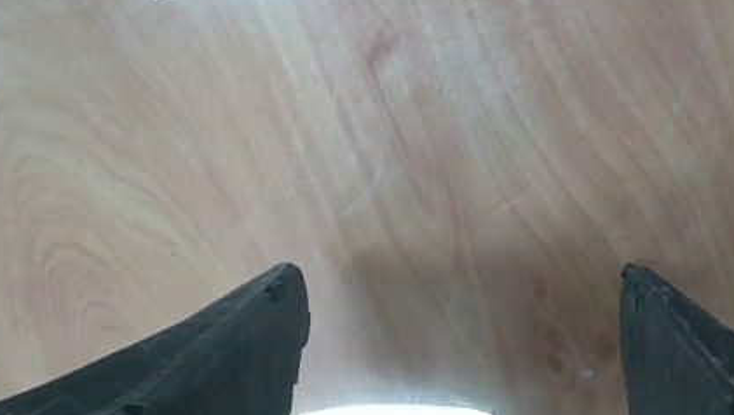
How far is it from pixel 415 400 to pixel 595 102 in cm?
7.6

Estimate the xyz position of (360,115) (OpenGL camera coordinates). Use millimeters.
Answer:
(-1, 20, -162)

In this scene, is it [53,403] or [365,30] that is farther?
[365,30]

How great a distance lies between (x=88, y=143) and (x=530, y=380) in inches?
4.57

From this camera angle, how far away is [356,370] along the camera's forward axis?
6.72 inches

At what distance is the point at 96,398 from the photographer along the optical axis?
89 mm

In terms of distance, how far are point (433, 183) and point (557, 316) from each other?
3.8cm

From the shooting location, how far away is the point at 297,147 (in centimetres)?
16.8

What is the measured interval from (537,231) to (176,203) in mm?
83

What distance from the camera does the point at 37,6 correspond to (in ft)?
0.610

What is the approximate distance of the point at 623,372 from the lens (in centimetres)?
14.9

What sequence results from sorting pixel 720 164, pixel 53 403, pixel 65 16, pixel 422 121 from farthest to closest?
pixel 65 16, pixel 422 121, pixel 720 164, pixel 53 403

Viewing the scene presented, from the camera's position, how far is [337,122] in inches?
6.45

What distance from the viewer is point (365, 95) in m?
0.161

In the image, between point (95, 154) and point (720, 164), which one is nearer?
point (720, 164)

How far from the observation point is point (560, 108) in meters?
0.147

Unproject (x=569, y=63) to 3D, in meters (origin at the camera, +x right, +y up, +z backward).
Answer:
(0.041, 0.029, -0.145)

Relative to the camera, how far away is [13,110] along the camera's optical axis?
0.631 ft

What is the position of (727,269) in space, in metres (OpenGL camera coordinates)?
(0.072, -0.012, -0.139)

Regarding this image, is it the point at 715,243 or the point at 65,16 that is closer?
the point at 715,243

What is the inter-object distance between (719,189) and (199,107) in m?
0.113

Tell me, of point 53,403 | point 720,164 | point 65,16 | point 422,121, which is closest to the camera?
point 53,403

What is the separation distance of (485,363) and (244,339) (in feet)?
0.204
